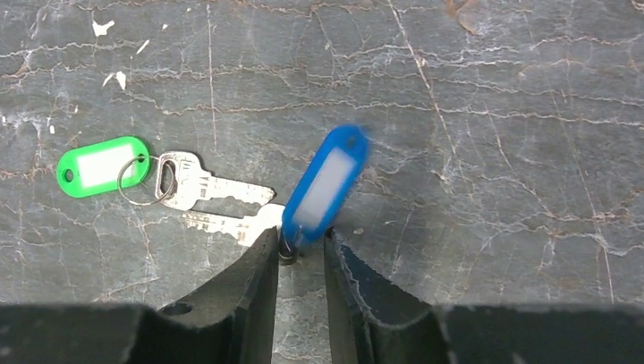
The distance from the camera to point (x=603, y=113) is 140 mm.
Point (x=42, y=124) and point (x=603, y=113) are 231 mm apart.
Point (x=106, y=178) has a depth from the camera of 165 mm.
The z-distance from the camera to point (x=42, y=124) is 174 mm.
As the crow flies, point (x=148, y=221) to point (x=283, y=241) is 62 mm.
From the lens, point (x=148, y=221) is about 166 mm away.
